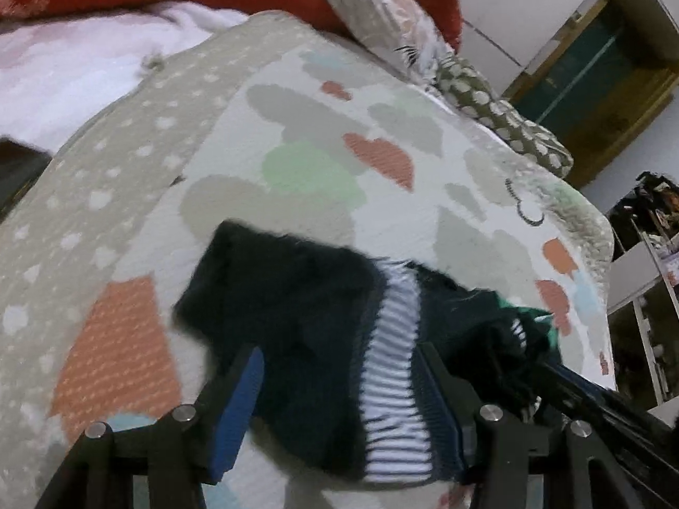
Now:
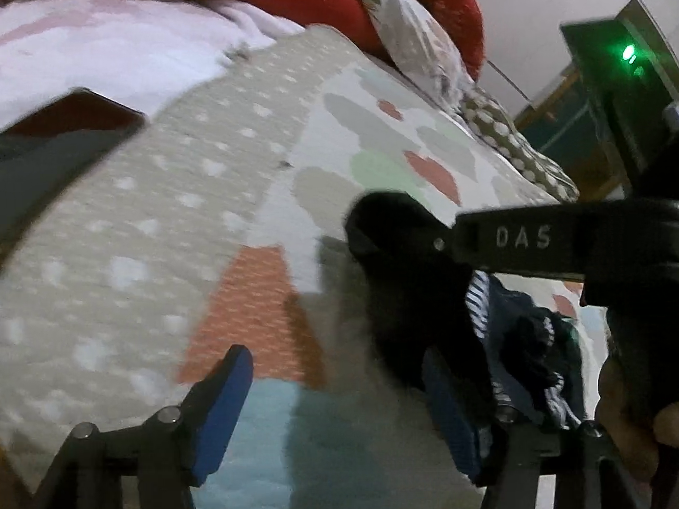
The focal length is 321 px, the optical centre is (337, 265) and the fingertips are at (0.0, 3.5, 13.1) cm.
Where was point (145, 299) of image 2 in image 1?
[26, 342]
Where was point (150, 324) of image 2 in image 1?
[30, 365]
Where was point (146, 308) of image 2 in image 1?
[27, 350]
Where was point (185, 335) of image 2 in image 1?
[54, 374]
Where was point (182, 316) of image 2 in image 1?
[53, 357]
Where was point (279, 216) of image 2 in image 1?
[156, 242]
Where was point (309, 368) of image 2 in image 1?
[166, 401]
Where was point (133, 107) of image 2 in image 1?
[43, 147]
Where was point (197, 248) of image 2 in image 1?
[68, 291]
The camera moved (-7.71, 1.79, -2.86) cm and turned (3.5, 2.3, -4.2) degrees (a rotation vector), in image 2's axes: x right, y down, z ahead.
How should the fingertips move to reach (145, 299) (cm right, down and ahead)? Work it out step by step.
Match in image 1: (26, 342)
Lens distortion: too large to triangulate
Depth by eye ~ 11.7 cm
Right of the camera ~ -8.1 cm
Down from the camera ~ 1.4 cm
Offset = (right, down, depth) - fingertips = (-8.1, 1.4, 11.7) - (0.0, 3.5, 13.1) = (-8.1, -2.1, -1.4) cm
Between the fingers? no
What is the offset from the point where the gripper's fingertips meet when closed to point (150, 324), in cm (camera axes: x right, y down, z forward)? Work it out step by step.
Match in image 1: (30, 365)
Lens distortion: too large to triangulate
Depth by eye ~ 11.3 cm
Right of the camera ~ -7.6 cm
Down from the camera ~ 2.4 cm
Offset = (right, down, depth) - fingertips = (-7.6, 2.4, 11.3) - (0.0, 3.5, 13.1) = (-7.6, -1.1, -1.8) cm
Between the fingers? no
